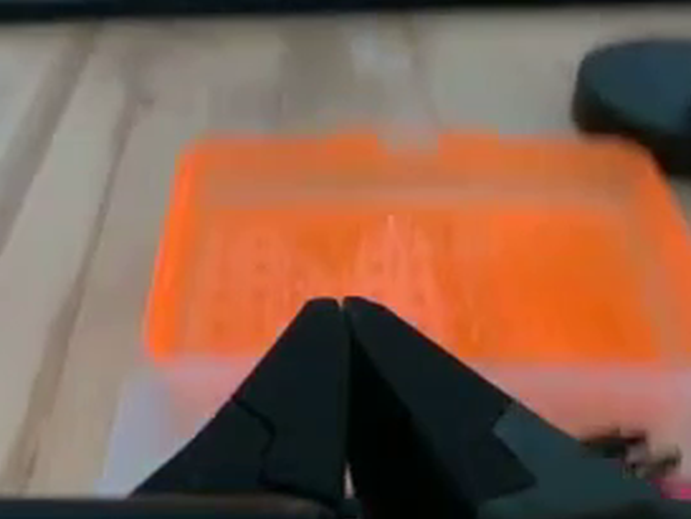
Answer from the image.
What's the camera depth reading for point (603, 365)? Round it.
around 14 inches

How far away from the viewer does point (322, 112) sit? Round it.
around 20 inches

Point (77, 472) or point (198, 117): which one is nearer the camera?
point (77, 472)

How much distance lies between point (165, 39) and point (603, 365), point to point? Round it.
around 16 inches

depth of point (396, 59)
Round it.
around 23 inches

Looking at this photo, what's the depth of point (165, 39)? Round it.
around 24 inches

